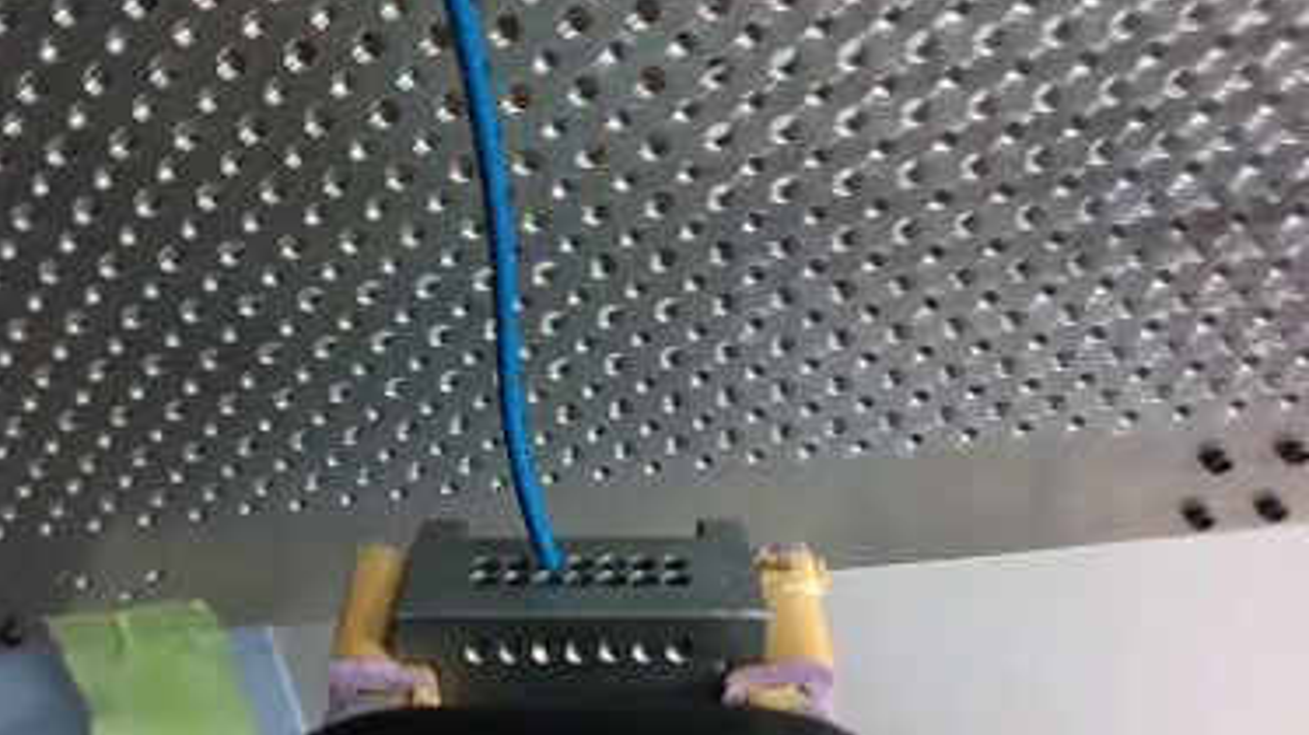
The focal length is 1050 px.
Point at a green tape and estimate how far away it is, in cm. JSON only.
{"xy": [148, 656], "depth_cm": 46.1}
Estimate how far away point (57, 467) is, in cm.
39.7
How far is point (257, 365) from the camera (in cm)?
37.2
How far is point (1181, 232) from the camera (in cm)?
35.4
